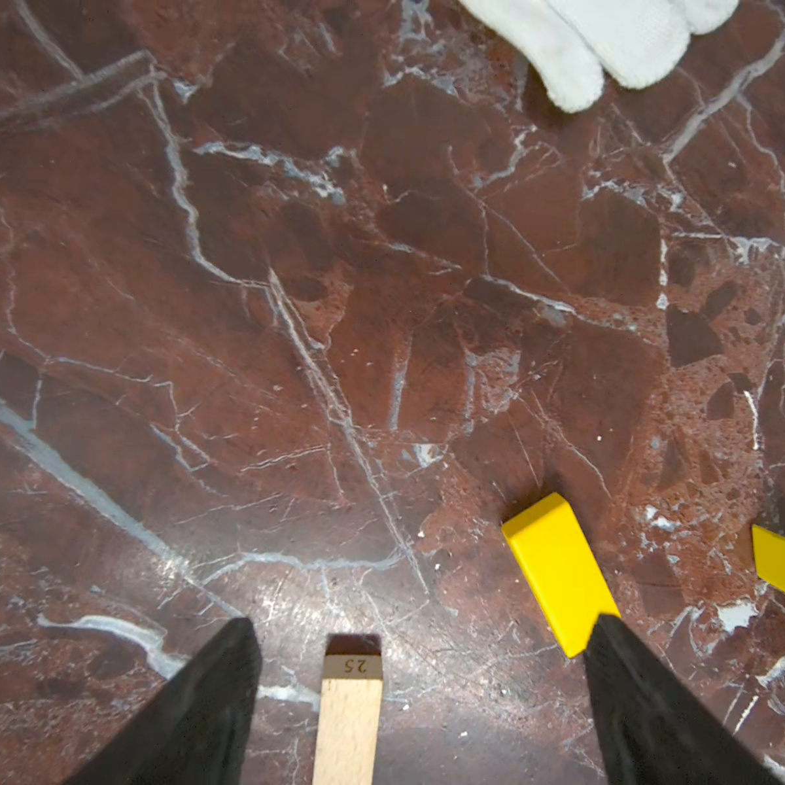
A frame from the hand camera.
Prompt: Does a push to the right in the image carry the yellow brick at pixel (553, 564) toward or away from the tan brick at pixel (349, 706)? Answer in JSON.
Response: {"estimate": "away from"}

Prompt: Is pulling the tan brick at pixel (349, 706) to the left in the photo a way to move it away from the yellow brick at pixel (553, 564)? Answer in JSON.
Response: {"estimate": "yes"}

